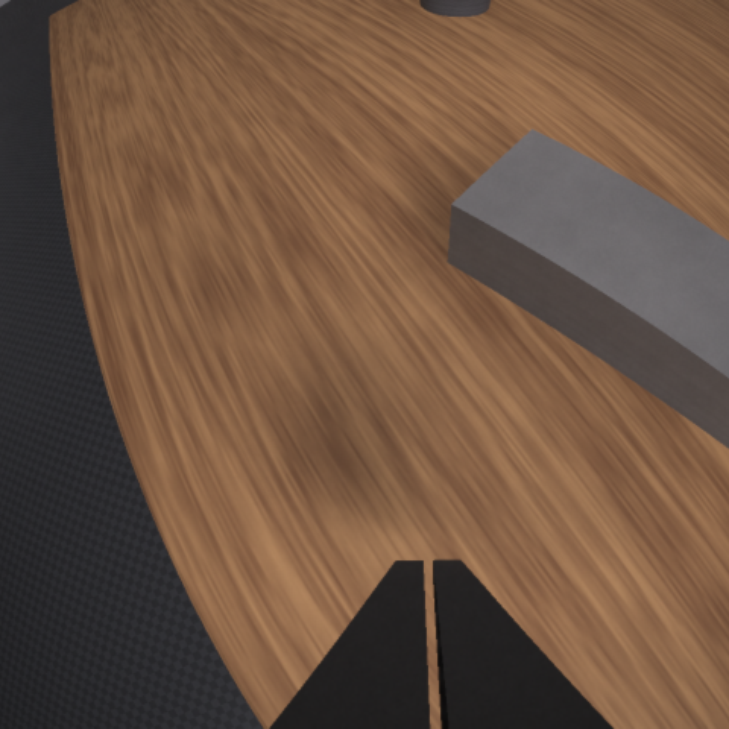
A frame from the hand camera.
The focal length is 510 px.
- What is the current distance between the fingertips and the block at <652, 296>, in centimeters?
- ~10.1 centimeters.
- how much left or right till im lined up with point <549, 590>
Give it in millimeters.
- Right 35 millimeters.
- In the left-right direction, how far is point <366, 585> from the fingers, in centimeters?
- Left 1.7 centimeters.
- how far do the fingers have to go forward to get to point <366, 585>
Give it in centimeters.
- ~1.2 centimeters.
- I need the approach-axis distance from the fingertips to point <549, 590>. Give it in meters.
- ~0.010 meters.
